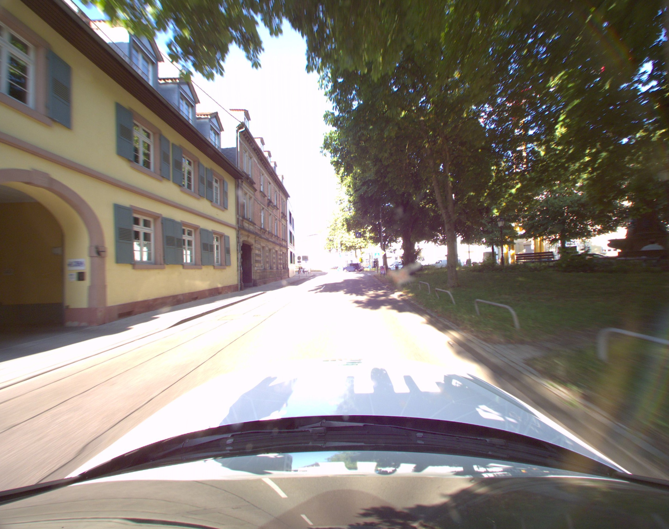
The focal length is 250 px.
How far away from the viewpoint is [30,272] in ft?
26.8

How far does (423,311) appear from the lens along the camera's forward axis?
749 cm

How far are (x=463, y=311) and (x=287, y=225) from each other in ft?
101

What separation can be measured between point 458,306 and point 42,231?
13457 millimetres

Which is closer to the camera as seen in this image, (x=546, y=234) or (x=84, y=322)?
(x=84, y=322)

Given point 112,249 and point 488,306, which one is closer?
point 488,306

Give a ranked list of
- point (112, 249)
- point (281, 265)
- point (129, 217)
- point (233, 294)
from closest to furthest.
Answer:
point (112, 249), point (129, 217), point (233, 294), point (281, 265)

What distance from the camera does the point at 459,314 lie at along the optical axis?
6332 mm

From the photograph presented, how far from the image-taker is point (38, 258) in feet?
26.9

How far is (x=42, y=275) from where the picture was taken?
8152 mm

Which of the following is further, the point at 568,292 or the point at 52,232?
the point at 52,232

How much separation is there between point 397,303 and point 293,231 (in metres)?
34.7

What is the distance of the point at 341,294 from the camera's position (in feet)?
42.7

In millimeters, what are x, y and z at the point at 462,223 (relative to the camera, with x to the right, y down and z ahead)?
(8349, -2658, 16886)

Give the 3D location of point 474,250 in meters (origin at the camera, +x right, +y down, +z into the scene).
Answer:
(31.46, -2.74, 58.07)

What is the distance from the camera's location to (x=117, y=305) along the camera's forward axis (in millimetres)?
7938

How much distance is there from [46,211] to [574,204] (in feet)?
115

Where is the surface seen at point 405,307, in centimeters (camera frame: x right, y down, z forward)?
(236, 155, 890)

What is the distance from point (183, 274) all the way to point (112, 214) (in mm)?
3973

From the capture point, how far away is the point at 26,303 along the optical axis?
26.6 feet

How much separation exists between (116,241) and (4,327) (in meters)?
3.66

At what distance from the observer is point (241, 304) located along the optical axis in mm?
11278

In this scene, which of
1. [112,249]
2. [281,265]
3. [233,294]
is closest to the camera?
[112,249]
